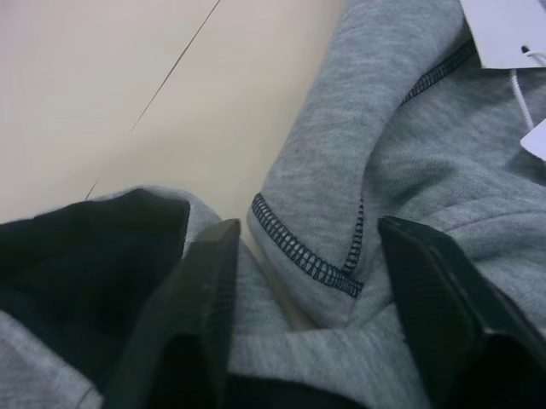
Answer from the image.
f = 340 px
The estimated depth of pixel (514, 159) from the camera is 4.3 in.
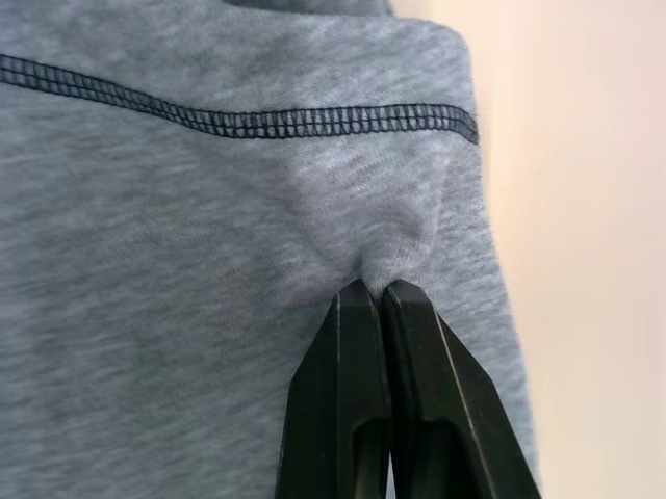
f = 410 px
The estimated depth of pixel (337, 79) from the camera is 3.7 in.
